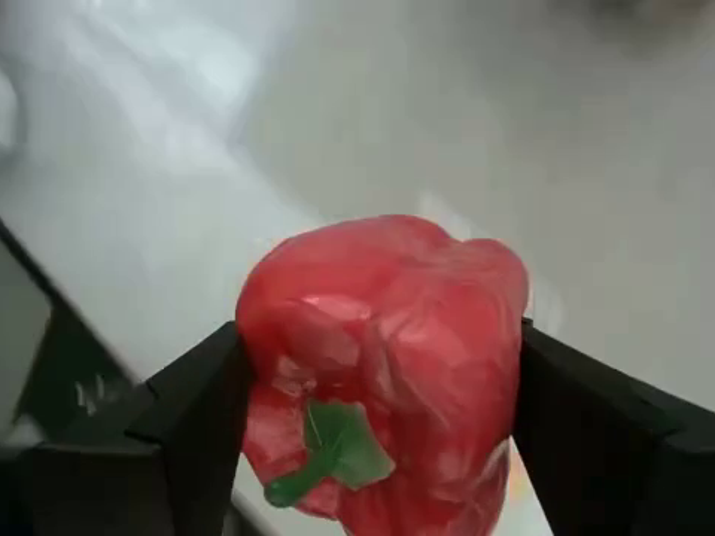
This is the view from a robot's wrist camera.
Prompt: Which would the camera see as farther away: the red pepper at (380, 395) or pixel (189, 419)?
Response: the red pepper at (380, 395)

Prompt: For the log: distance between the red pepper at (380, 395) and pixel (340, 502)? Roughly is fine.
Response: 34 millimeters

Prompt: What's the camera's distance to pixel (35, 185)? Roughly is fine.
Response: 470 millimeters

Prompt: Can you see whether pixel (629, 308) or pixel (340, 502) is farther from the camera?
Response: pixel (629, 308)

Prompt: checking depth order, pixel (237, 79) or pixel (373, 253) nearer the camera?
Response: pixel (373, 253)

